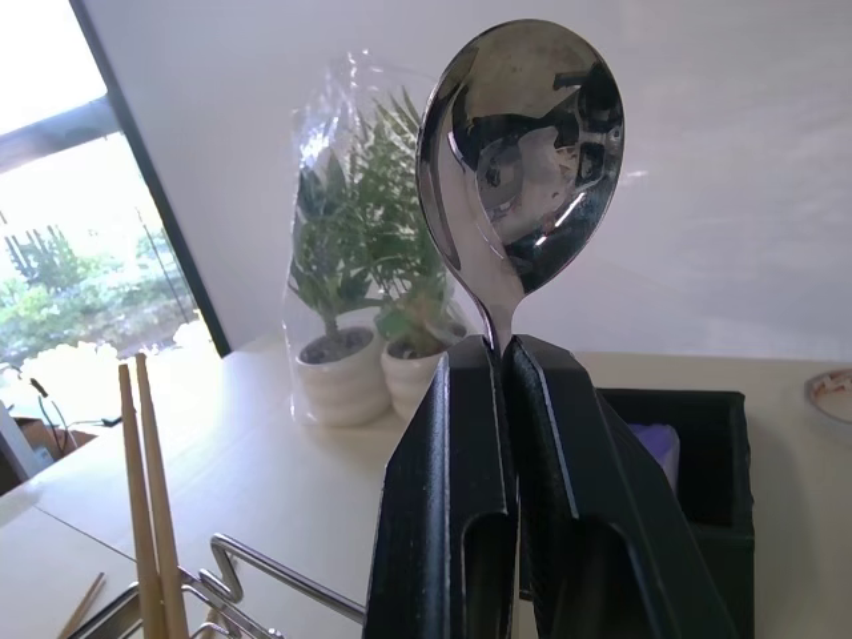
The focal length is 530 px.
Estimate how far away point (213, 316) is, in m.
1.137
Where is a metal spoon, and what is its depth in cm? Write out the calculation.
Pixel: (522, 140)
Opposite edges: (440, 253), (596, 52)
Size in the image = sqrt((596 - 440)^2 + (253 - 52)^2) = 254 px
Physical size: about 5.0 cm
Depth = focal length * physical size / size in the image = 530 * 5.0 / 254 = 10.4 cm
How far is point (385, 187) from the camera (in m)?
0.463
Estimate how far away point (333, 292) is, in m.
0.522
